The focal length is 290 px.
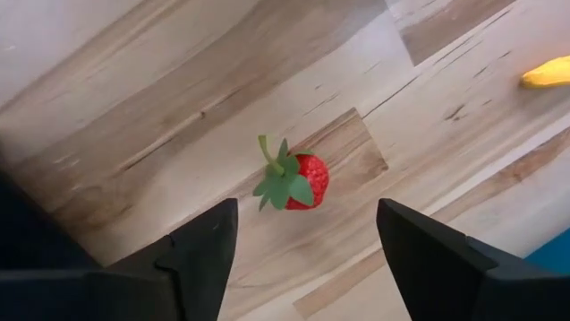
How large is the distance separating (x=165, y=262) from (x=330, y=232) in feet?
0.427

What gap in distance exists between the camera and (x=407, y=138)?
0.552 ft

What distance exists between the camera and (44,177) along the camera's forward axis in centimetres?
14.8

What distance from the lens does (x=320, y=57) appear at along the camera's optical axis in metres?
0.151

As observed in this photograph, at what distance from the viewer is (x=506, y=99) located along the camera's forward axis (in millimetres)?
170

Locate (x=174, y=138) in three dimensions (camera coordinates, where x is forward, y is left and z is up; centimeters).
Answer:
(15.2, 5.8, 1.1)

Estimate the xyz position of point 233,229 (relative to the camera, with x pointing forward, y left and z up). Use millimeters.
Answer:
(98, 17, -23)

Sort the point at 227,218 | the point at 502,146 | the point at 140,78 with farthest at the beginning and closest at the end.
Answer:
the point at 502,146, the point at 140,78, the point at 227,218

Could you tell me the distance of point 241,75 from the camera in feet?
0.487

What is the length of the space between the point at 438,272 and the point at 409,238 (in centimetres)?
1.4

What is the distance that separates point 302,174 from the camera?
0.452ft

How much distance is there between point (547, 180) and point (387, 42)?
0.474ft

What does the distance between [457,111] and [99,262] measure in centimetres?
22.3

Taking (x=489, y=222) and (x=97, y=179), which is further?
(x=489, y=222)

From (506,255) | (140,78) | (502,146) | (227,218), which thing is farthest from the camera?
(502,146)

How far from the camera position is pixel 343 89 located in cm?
15.7

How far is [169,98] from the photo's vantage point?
14.7cm

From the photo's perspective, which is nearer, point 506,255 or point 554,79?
point 506,255

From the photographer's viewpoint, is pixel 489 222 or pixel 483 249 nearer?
pixel 483 249

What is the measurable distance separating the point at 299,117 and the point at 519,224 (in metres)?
0.170

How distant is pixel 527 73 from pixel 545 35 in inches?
0.97

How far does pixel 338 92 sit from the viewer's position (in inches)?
6.17

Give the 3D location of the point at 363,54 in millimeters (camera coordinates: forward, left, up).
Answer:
(153, -42, 56)
